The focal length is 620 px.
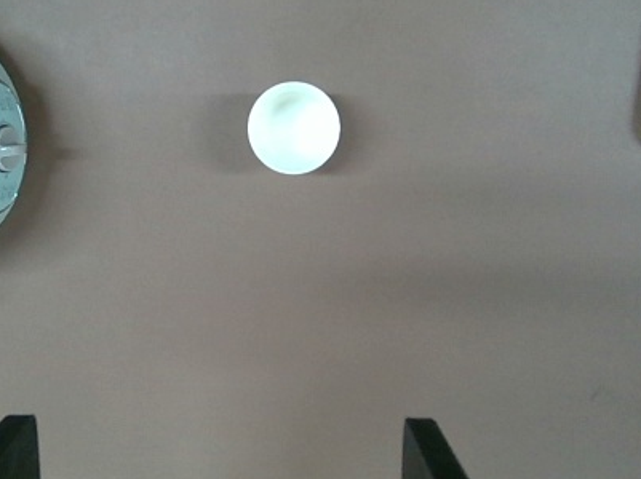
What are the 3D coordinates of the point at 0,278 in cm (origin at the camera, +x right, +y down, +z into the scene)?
(-33.3, 4.1, 61.7)

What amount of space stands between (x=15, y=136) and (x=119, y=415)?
0.316 meters

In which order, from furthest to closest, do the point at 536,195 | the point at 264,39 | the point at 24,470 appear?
1. the point at 536,195
2. the point at 264,39
3. the point at 24,470

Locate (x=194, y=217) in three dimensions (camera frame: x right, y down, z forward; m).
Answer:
(-0.127, -0.022, 0.612)

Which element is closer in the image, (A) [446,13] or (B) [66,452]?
(A) [446,13]

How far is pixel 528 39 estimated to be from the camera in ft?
1.937

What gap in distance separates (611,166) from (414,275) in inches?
8.40

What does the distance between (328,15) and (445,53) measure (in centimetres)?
11.5

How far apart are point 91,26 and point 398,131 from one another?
312 millimetres

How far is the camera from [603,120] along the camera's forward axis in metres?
0.610

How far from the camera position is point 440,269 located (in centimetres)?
63.4

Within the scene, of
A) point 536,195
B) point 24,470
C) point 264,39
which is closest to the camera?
point 24,470

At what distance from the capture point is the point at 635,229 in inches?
24.95

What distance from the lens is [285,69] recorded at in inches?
23.06

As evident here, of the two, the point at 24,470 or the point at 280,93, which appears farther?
the point at 280,93

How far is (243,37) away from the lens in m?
0.577

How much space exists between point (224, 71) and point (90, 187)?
17.8 cm

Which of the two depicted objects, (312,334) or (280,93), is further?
(312,334)

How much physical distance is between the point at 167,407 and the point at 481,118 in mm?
436

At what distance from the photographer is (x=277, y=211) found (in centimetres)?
61.5

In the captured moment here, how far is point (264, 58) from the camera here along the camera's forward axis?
1.912 ft

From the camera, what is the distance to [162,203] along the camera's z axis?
0.608 m

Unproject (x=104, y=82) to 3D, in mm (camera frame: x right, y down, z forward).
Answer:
(-210, -153, 580)
